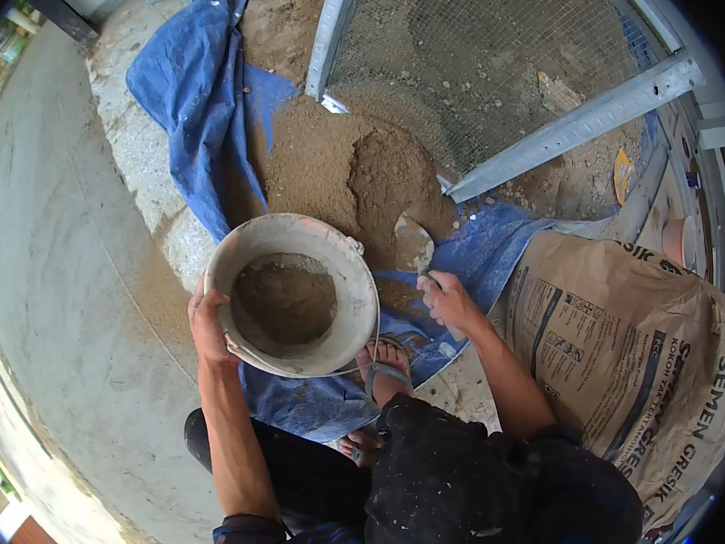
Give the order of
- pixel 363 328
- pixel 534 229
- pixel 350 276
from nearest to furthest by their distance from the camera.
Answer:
pixel 363 328, pixel 350 276, pixel 534 229

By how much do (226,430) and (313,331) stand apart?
24.0 centimetres

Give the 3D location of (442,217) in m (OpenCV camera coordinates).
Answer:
(0.164, -0.112, 0.551)

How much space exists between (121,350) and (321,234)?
0.662 meters

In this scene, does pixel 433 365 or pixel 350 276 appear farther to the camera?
pixel 433 365

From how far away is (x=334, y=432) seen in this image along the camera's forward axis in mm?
574

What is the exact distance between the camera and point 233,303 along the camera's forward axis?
0.428 meters

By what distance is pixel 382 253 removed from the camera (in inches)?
20.86

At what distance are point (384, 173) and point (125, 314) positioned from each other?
2.359 ft

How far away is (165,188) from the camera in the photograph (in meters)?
0.507

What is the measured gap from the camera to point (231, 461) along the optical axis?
262 mm

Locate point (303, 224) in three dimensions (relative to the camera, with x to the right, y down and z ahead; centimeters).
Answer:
(-9.5, -7.8, 44.0)

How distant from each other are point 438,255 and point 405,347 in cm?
21.1

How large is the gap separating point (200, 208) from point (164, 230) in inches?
7.95

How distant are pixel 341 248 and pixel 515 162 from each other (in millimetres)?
321

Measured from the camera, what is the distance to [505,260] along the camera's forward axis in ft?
1.763

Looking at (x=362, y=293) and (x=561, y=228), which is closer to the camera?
(x=362, y=293)

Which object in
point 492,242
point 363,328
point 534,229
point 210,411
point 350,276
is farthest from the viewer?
point 492,242

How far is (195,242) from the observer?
0.528 metres

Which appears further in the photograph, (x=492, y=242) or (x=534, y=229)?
(x=492, y=242)

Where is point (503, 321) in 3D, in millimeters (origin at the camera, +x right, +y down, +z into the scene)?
(347, 118, 613)

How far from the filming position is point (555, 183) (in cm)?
54.1

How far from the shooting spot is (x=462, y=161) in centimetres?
47.5
